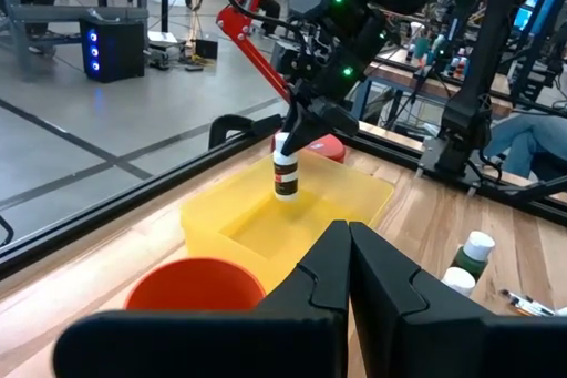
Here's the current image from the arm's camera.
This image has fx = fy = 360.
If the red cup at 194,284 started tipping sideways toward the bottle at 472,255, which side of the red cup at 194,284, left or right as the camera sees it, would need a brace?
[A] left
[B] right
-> B
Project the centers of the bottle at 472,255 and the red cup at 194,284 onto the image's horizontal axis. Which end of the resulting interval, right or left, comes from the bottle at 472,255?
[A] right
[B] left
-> A
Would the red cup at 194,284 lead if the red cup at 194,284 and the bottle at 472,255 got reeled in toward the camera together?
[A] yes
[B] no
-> A
